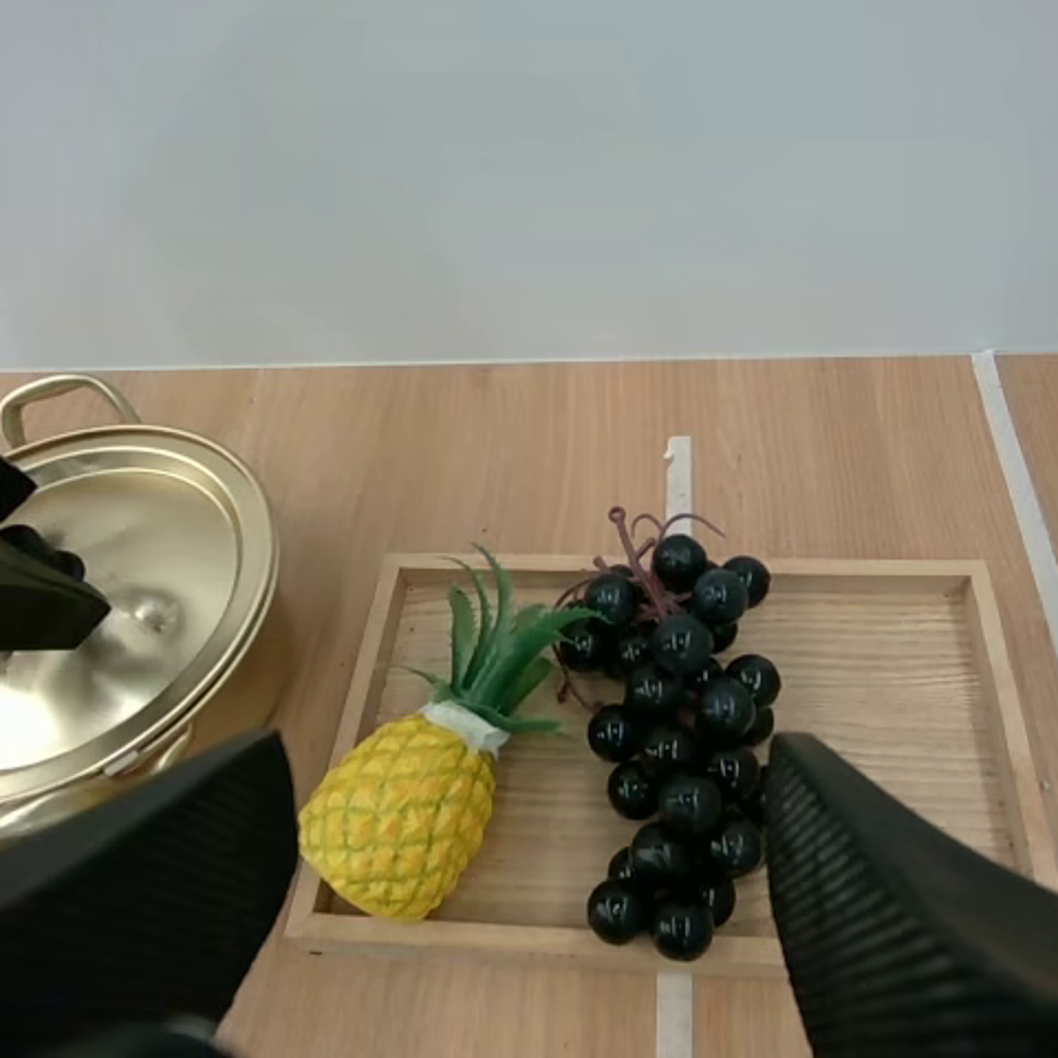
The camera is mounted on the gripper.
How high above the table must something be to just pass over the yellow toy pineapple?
around 0.068 meters

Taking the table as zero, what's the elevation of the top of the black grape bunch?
around 0.069 meters

